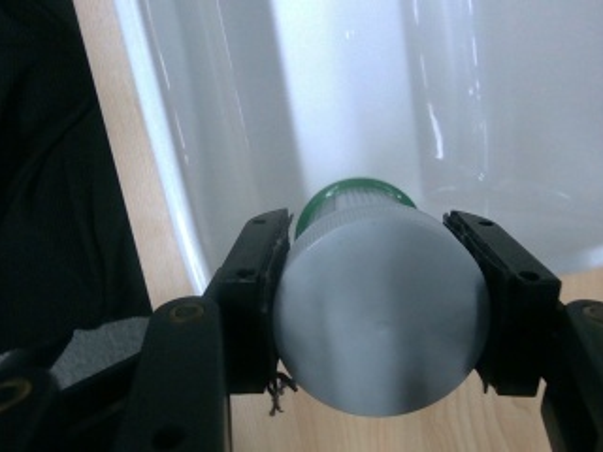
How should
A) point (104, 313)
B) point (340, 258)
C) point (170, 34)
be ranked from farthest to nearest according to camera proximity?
point (104, 313) → point (170, 34) → point (340, 258)

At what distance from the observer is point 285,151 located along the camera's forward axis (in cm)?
25.4

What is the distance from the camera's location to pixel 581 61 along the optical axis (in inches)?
9.72

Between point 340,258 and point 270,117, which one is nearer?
point 340,258

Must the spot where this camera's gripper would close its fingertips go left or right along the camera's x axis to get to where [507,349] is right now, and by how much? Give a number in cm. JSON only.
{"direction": "right", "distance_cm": 2.3}

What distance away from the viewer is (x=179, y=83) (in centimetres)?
23.8

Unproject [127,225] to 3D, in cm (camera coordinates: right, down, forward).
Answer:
(-12.3, -0.1, 29.8)

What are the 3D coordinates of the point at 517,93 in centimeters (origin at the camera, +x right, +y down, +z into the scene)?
(13.7, -8.4, 25.0)

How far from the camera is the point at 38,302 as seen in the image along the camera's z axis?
31.2cm

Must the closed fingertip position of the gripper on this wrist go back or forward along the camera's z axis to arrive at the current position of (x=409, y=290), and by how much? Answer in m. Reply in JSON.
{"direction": "back", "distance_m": 0.037}

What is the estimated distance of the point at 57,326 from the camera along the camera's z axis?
1.048 feet

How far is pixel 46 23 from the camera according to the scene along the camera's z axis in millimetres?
283

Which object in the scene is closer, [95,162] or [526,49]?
[526,49]

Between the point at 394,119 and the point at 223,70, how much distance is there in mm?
107

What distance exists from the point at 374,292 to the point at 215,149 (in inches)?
7.74

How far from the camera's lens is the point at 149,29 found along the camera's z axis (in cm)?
22.8

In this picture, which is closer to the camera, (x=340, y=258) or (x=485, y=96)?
(x=340, y=258)

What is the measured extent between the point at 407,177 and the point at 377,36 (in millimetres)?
87

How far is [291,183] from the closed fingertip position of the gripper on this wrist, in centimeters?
15.1

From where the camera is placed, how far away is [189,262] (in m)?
0.265

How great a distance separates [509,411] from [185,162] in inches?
11.53

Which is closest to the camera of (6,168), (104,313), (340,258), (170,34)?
(340,258)

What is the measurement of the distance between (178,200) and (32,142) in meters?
0.132

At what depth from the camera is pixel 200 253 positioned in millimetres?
264

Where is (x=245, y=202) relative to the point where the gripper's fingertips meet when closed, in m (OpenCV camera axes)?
(-0.050, -0.023, 0.148)

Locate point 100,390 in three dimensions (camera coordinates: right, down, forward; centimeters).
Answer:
(-3.2, 2.7, 6.8)

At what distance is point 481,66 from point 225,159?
168 millimetres
